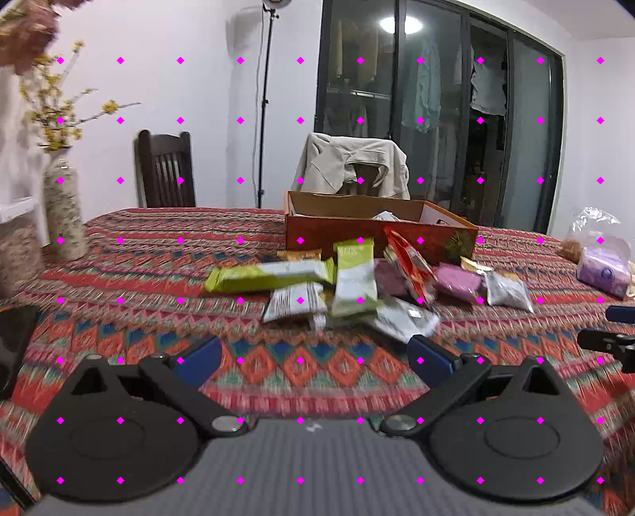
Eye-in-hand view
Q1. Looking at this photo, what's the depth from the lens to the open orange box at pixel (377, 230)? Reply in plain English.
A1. 431 mm.

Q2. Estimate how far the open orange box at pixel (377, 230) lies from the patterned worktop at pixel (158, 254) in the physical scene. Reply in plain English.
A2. 345 mm or so.

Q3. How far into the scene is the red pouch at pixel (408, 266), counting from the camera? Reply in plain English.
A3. About 316 mm.

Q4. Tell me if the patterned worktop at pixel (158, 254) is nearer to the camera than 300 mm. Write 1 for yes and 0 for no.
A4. 0

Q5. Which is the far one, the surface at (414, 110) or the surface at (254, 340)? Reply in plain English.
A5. The surface at (414, 110).

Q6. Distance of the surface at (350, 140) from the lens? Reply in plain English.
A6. Looks like 1304 mm.

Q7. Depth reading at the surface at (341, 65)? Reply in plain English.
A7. Roughly 1803 mm from the viewpoint.

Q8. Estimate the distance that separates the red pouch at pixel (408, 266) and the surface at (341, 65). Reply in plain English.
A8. My estimate is 2080 mm.

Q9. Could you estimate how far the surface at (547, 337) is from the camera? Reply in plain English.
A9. 272 mm or so.

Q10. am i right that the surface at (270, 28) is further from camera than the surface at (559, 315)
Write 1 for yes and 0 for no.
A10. 1

